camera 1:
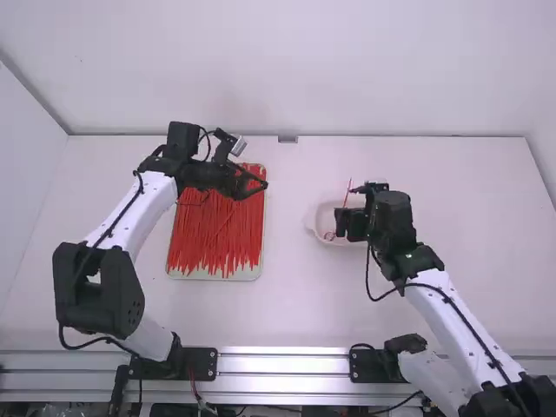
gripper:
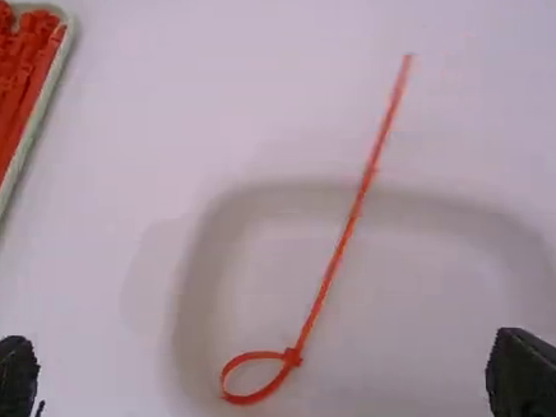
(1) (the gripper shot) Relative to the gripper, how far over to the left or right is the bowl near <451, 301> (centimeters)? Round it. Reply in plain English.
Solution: The left/right displacement of the bowl near <451, 301> relative to the tool tip is 10 centimeters right.
